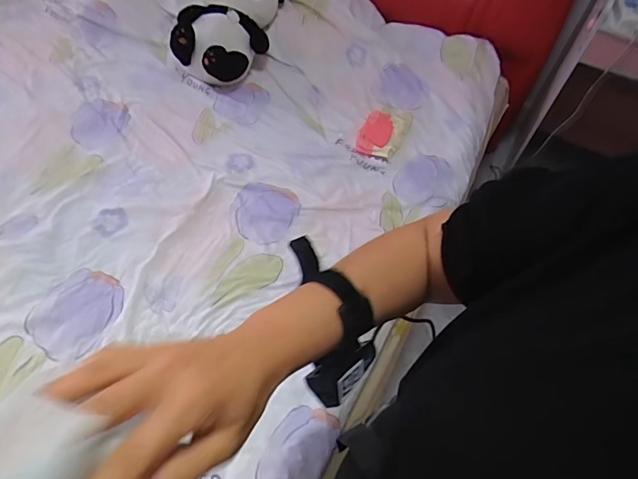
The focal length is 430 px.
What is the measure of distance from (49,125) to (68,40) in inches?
15.16

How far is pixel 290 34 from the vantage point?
4.670ft

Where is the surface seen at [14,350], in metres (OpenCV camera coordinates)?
(-0.636, 0.232, 0.901)

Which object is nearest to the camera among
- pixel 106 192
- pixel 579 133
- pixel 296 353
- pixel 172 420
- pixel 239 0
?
pixel 172 420

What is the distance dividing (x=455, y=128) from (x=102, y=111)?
1068mm

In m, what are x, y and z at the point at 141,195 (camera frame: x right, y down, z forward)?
(-0.466, -0.115, 1.131)

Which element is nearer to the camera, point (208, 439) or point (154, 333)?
point (208, 439)

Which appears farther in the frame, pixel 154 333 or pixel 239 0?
pixel 239 0

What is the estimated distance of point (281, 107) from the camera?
1321mm

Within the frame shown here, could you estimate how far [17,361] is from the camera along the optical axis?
889mm

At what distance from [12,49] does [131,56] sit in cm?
40.9

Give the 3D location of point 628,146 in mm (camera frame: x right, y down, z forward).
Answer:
(1070, -321, 1489)

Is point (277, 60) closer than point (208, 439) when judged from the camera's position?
No

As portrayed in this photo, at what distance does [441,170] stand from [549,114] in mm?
530

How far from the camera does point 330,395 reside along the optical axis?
342 millimetres

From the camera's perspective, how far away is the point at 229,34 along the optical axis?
1339 millimetres

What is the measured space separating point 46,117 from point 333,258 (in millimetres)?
963

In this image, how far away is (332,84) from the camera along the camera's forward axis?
1374 millimetres

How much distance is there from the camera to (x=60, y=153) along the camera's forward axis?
1.178 metres

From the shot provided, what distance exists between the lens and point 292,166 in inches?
47.13

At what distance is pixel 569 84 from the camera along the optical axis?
4.254ft

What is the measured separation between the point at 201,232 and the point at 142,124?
0.456 meters

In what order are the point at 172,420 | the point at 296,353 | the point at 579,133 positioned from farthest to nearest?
1. the point at 579,133
2. the point at 296,353
3. the point at 172,420
